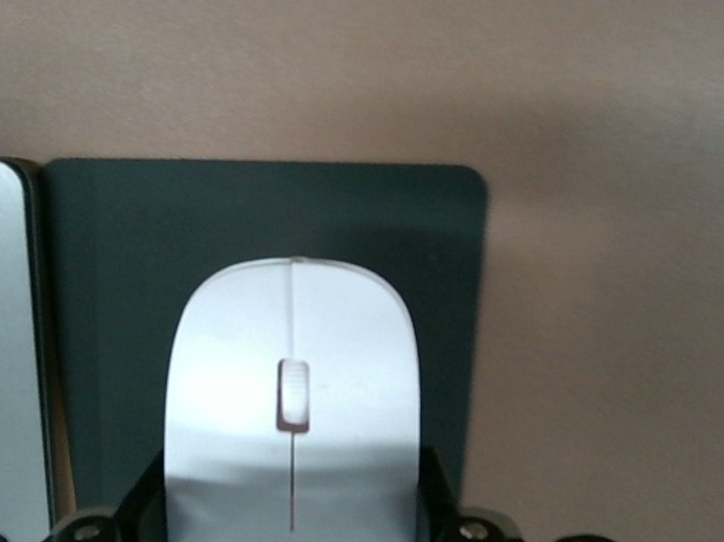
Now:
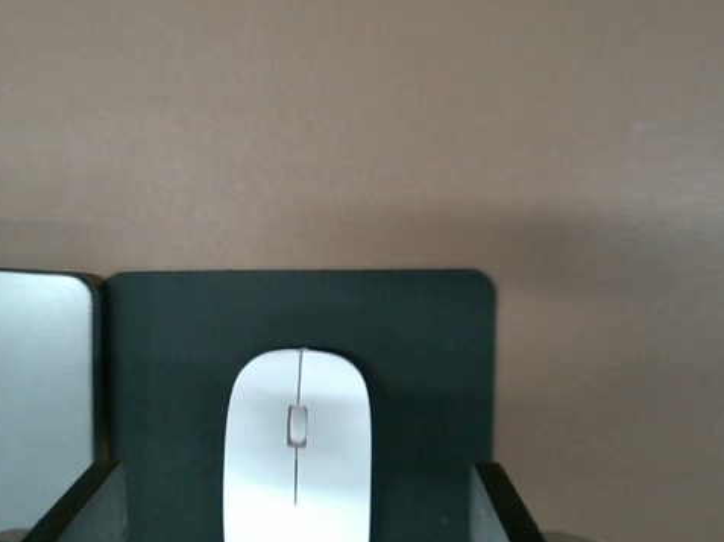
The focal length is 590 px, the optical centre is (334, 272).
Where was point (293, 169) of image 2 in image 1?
[257, 38]
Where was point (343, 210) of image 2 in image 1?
[316, 91]
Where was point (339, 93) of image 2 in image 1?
out of view
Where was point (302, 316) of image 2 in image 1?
[267, 214]
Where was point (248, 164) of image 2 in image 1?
[203, 31]
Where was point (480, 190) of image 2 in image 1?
[478, 71]
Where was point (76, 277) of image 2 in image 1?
[6, 162]
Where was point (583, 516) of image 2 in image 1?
[565, 438]
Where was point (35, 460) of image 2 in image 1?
out of view
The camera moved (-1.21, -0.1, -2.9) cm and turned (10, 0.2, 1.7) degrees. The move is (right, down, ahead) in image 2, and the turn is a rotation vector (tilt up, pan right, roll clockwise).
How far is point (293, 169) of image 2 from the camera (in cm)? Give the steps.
Match in image 1: (257, 38)
Lens distortion: small
Corrected for the turn = (257, 38) rotated by (-10, -0.2, -1.7) degrees = (254, 153)
Shift in x = 254 - 293 = -39 px
Pixels from centre = 254 - 334 = -80 px
Depth = (focal length * move right - pixels from centre * move ahead) / shift = (590 * (-1.21) - (-80) * (-2.9)) / (-39) = (-713.9 - 232) / (-39) = -945.9 / (-39) = 24.3 cm
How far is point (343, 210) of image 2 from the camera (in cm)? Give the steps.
Match in image 1: (316, 91)
Lens distortion: small
Corrected for the turn = (316, 91) rotated by (-10, -0.2, -1.7) degrees = (311, 200)
Shift in x = 311 - 343 = -32 px
Pixels from centre = 311 - 334 = -23 px
Depth = (focal length * move right - pixels from centre * move ahead) / shift = (590 * (-1.21) - (-23) * (-2.9)) / (-32) = (-713.9 - 66.7) / (-32) = -780.6 / (-32) = 24.4 cm
